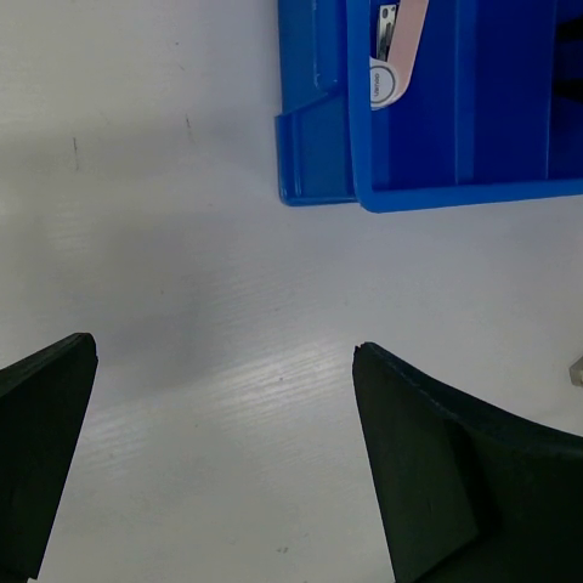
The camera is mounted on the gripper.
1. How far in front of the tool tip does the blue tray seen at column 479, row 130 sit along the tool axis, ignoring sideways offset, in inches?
Around 9.5 in.
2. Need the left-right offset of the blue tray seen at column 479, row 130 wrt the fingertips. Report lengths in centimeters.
18.3 cm right.
